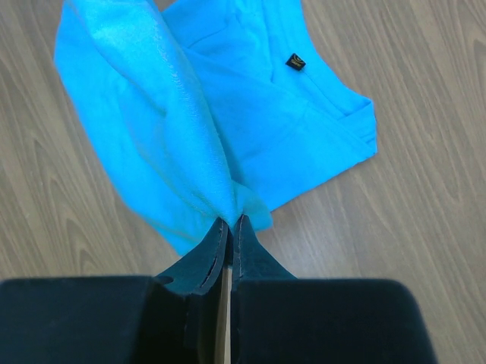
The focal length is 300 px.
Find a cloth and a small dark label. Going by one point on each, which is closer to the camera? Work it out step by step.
Cloth: pixel (206, 130), depth ≈ 13.7 cm
Small dark label: pixel (294, 62), depth ≈ 28.7 cm
Depths: 13.7 < 28.7
Closer to the camera: cloth
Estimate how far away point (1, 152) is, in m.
0.317
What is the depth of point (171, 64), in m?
0.132
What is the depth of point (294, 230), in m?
0.304
